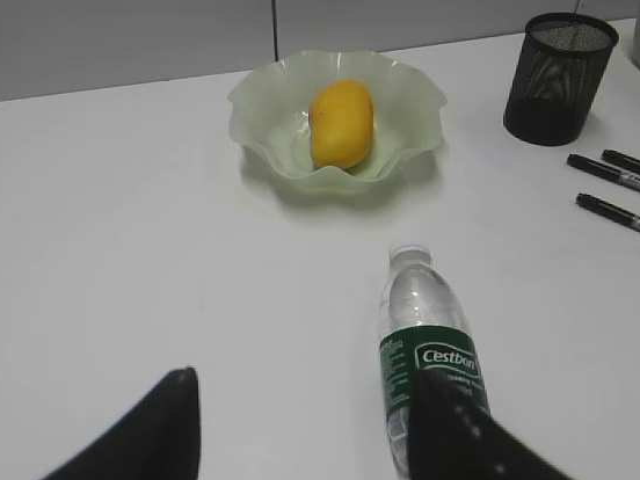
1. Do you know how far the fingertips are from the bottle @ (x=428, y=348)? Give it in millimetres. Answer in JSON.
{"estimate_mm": 249}
